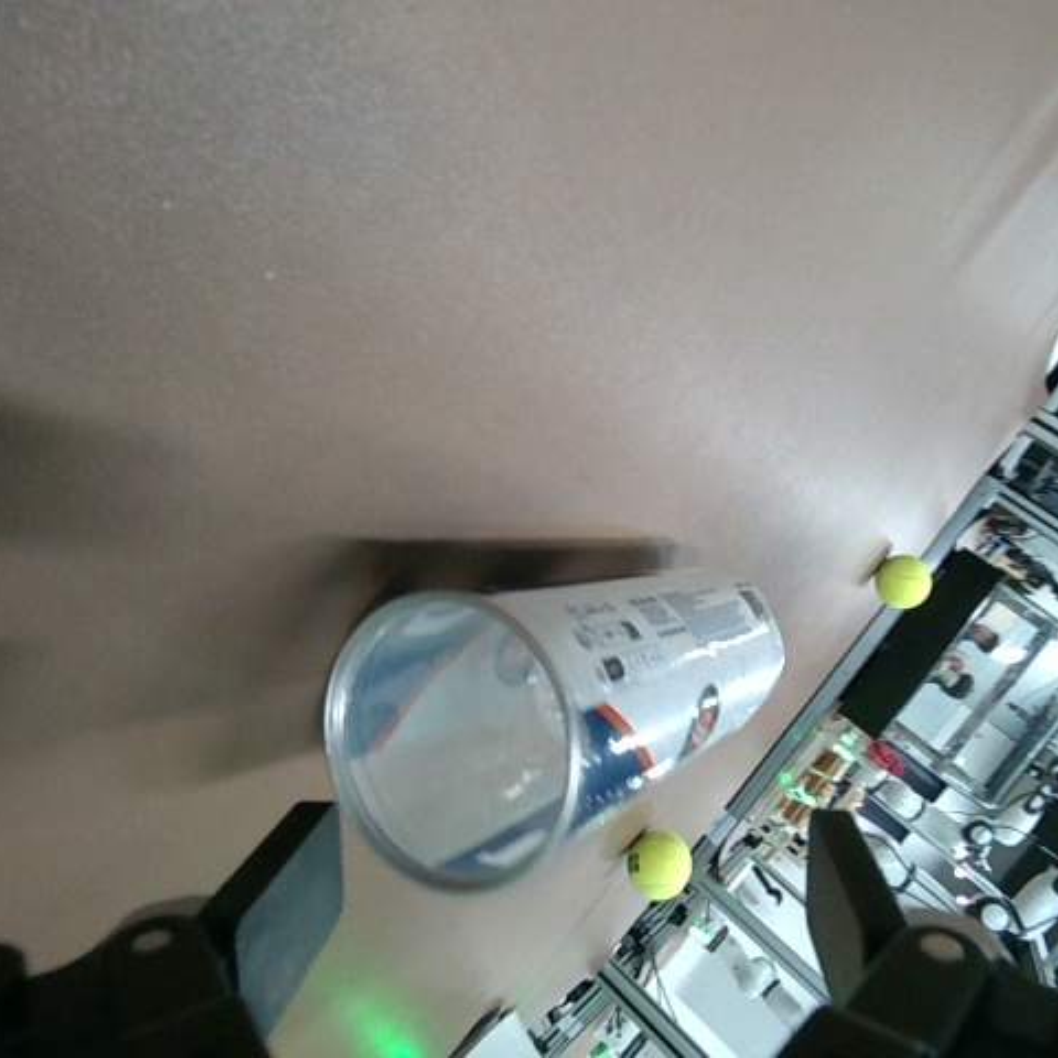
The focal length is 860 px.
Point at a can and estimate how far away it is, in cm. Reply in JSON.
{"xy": [497, 721], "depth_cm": 23.5}
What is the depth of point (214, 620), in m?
0.181
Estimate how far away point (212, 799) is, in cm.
22.2
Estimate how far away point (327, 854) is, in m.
0.148
